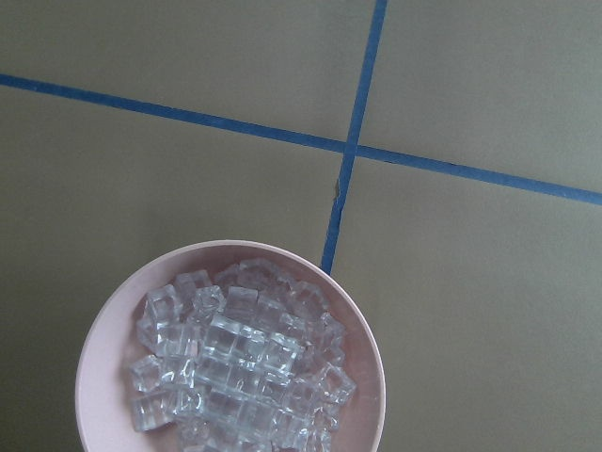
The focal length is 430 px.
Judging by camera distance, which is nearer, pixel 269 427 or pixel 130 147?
pixel 269 427

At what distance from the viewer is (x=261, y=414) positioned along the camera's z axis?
0.319 meters

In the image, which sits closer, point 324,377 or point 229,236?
point 324,377

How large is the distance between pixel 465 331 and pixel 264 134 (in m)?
0.247

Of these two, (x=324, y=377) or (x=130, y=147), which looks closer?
(x=324, y=377)

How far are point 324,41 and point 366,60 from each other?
4.2 cm

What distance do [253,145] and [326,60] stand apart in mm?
100

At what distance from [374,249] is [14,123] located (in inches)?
13.45

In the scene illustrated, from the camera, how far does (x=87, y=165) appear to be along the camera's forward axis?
388 millimetres

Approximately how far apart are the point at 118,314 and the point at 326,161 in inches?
8.20

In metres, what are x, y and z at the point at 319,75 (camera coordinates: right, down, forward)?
(0.015, -0.133, 0.389)

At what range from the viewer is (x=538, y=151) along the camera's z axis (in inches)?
15.13

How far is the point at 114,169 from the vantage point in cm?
38.7

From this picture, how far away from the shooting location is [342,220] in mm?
383

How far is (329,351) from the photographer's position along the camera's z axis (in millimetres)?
334

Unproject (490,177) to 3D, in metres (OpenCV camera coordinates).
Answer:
(0.166, -0.041, 0.383)

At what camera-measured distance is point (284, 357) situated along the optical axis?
0.319 m

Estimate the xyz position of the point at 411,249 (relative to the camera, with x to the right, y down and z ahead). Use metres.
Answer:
(0.096, 0.022, 0.382)

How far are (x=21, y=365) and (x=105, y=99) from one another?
0.246 metres

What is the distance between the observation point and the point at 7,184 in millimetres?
388

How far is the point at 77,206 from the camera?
0.386m
